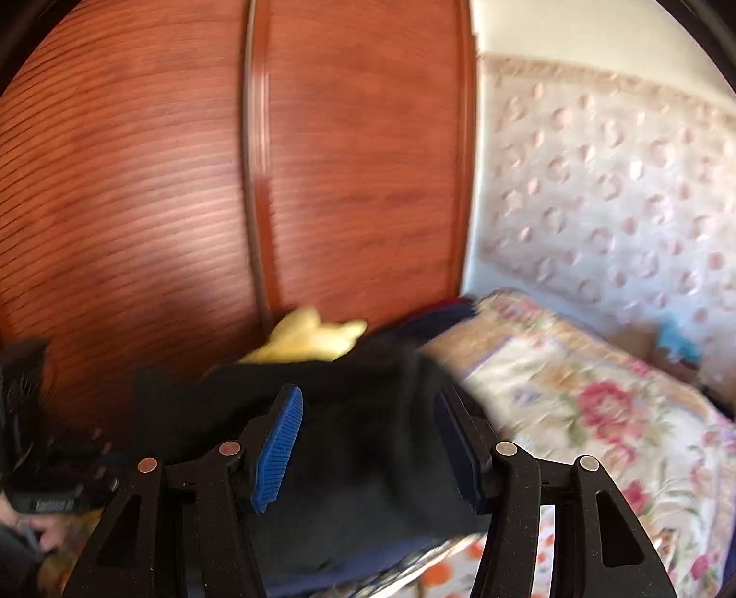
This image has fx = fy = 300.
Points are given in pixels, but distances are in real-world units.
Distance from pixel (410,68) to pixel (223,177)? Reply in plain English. About 62.3 cm apart.
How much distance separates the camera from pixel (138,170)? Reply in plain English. The camera is 40.2 cm from pixel (138,170).
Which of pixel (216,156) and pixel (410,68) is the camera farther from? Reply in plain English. Pixel (410,68) is further.
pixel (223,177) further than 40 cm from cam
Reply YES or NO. YES
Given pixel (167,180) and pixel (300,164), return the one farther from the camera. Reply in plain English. pixel (300,164)
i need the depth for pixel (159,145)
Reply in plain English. 41.5 cm, roughly.
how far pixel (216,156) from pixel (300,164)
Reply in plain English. They're about 19.4 cm apart.
